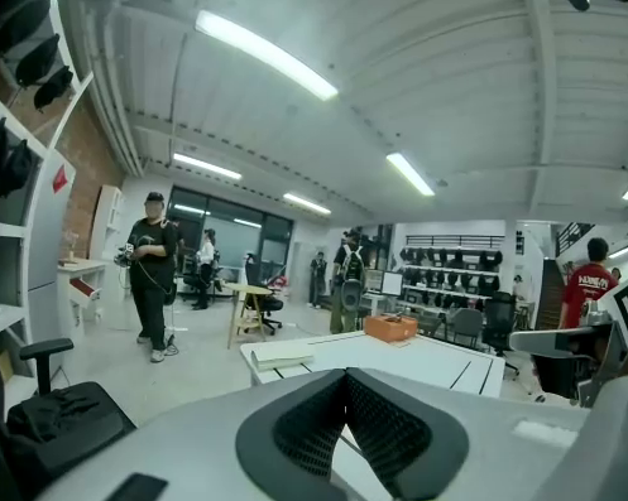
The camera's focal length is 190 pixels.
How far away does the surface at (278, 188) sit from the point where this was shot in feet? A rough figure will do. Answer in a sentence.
The z-distance from the camera to the surface at (278, 188) is 15 ft.
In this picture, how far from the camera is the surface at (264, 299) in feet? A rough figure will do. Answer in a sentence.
As far as I can tell, the surface at (264, 299) is 9 ft from the camera.
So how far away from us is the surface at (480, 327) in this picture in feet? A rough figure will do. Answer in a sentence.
Measured from the camera, the surface at (480, 327) is 6 ft away.
